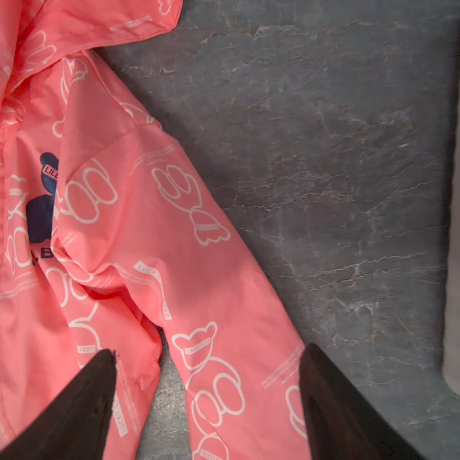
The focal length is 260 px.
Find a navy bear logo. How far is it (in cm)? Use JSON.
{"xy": [44, 207], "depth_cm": 19.8}
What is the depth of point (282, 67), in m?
0.238
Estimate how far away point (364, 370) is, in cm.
21.1
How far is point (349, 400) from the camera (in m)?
0.069
